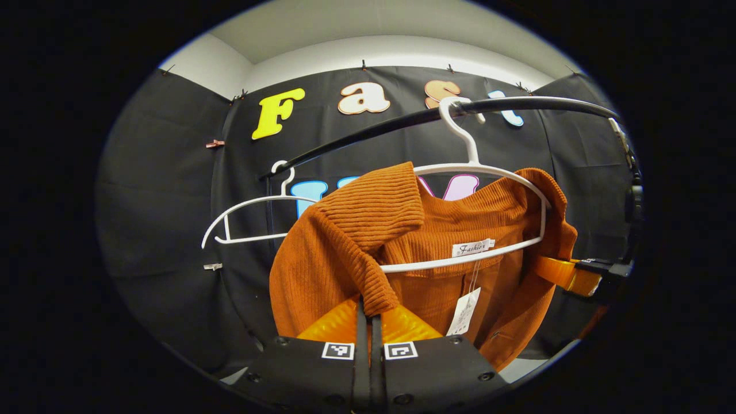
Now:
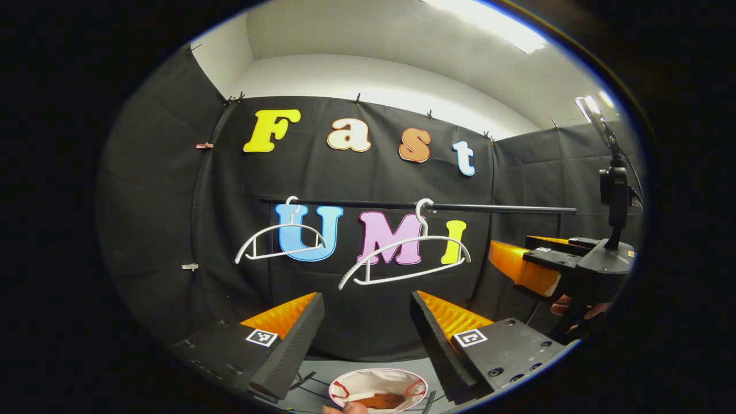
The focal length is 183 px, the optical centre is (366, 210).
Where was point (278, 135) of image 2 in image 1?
[285, 116]
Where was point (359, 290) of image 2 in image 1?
hidden
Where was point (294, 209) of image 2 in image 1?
[310, 188]
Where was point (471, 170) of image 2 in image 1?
[519, 120]
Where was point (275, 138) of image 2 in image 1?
[282, 118]
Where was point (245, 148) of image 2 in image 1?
[253, 136]
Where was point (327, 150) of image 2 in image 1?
[340, 118]
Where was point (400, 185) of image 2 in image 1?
[438, 141]
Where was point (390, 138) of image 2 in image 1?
[412, 94]
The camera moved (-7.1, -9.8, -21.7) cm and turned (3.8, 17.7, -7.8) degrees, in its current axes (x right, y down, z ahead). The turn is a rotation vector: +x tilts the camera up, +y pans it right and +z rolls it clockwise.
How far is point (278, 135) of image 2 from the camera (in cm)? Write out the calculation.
Match in image 1: (285, 116)
Lens distortion: too large to triangulate
Depth ~ 86.6 cm
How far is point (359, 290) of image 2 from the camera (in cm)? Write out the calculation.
Match in image 1: hidden, so can't triangulate
Depth ~ 84.8 cm
